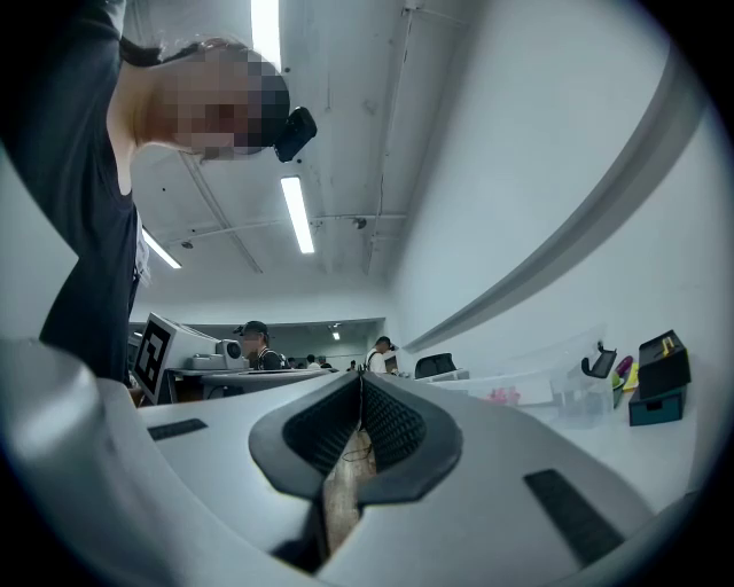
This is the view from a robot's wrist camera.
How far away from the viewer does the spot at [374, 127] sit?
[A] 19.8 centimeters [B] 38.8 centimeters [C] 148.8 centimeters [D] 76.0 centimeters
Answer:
[C]
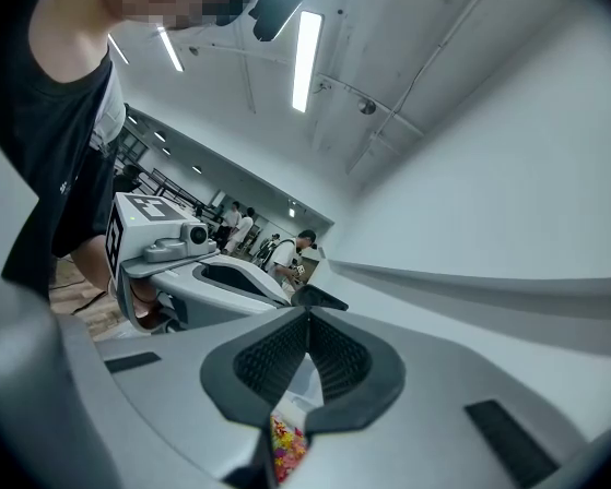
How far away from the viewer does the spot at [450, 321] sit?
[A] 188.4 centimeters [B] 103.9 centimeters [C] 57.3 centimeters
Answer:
[C]
